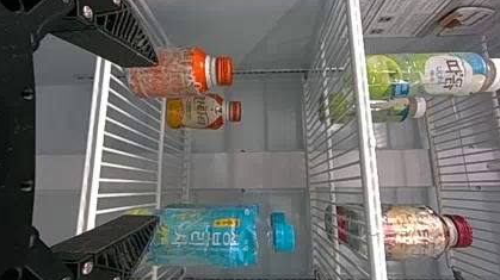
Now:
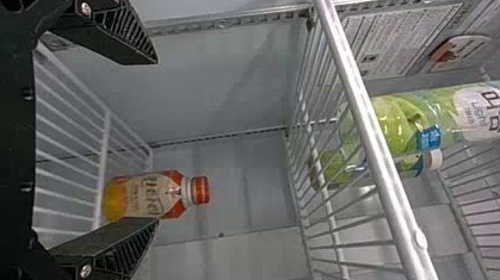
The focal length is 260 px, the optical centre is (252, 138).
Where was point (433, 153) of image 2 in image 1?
[419, 103]
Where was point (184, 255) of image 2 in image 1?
[214, 161]
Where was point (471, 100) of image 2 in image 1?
[437, 65]
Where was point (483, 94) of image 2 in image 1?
[448, 62]
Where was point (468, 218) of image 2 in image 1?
[439, 161]
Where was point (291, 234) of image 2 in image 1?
[298, 156]
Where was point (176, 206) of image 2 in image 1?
[217, 120]
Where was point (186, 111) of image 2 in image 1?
[227, 48]
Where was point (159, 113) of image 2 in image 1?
[205, 47]
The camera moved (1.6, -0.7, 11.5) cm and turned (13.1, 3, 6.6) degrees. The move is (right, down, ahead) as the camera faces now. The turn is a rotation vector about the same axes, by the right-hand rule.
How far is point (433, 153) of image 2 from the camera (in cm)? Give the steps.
Same point in image 1: (419, 103)
Lens distortion: small
Without the rotation = (419, 103) rotated by (-13.1, -3, -6.6) degrees = (397, 145)
Shift in x = 397 - 433 = -36 px
Pixels from centre = 397 - 252 = 145 px
Depth = (focal length * move right - pixels from centre * move ahead) / shift = (260 * 1.6 - 145 * 11.5) / (-36) = (416 - 1667.5) / (-36) = -1251.5 / (-36) = 34.8 cm
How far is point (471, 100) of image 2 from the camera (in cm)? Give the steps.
Same point in image 1: (437, 65)
Lens distortion: small
Without the rotation = (437, 65) rotated by (-13.1, -3, -6.6) degrees = (404, 109)
Shift in x = 404 - 471 = -67 px
Pixels from centre = 404 - 252 = 152 px
Depth = (focal length * move right - pixels from centre * move ahead) / shift = (260 * 1.6 - 152 * 11.5) / (-67) = (416 - 1748) / (-67) = -1332 / (-67) = 19.9 cm
